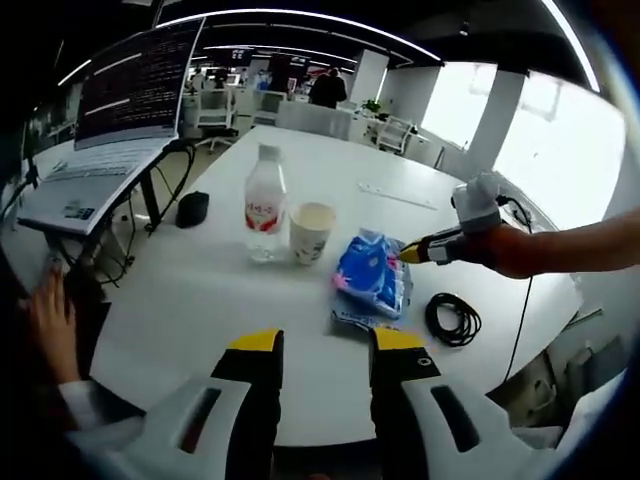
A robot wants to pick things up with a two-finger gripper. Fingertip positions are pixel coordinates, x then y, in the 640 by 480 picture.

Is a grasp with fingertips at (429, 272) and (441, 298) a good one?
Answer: No

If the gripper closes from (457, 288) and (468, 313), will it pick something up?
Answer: No

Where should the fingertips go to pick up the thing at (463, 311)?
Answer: [[451, 318], [480, 335]]

